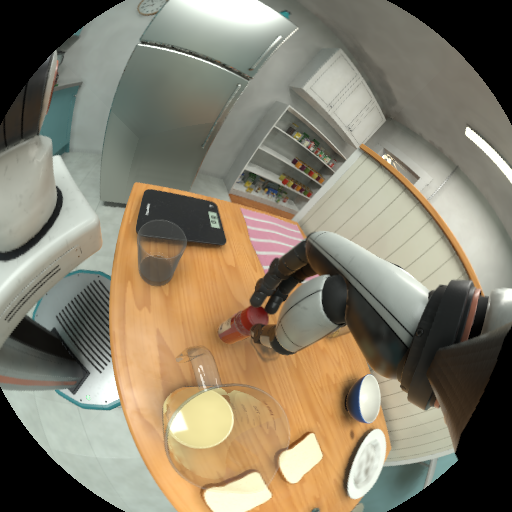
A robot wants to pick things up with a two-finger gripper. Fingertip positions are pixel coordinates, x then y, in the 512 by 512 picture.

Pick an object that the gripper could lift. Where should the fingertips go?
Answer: [[134, 243], [185, 255]]

